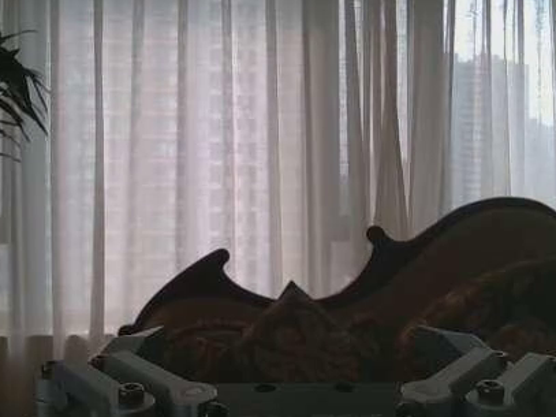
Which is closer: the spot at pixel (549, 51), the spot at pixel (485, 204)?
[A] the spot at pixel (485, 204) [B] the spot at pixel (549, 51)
A
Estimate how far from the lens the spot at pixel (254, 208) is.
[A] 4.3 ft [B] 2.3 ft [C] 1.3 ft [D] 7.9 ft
D
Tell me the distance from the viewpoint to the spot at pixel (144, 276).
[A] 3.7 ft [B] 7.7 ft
B
